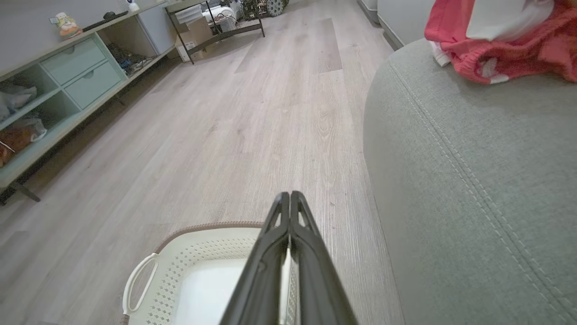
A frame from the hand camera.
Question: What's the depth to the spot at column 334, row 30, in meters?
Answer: 1.819

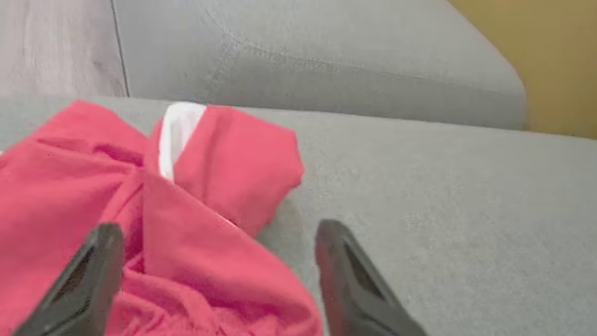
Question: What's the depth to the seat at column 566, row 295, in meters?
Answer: 0.407

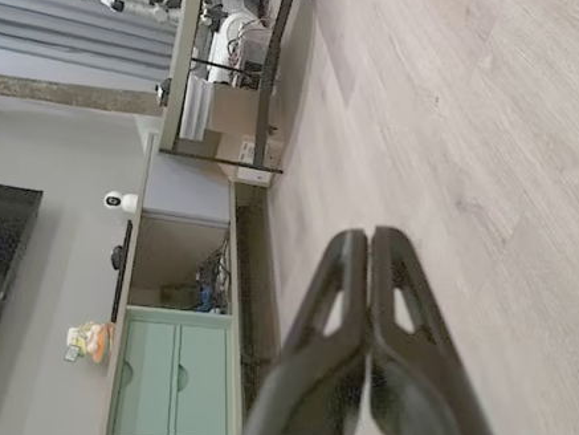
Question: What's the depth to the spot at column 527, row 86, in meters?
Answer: 0.930

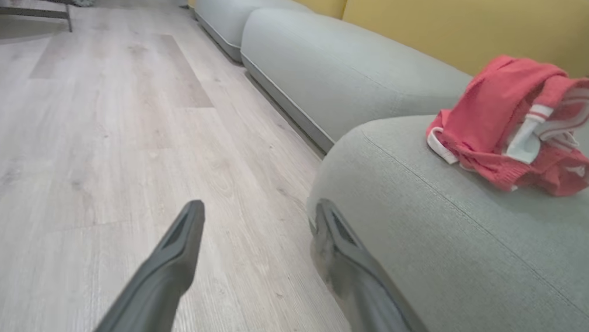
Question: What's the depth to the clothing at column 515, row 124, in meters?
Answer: 0.388

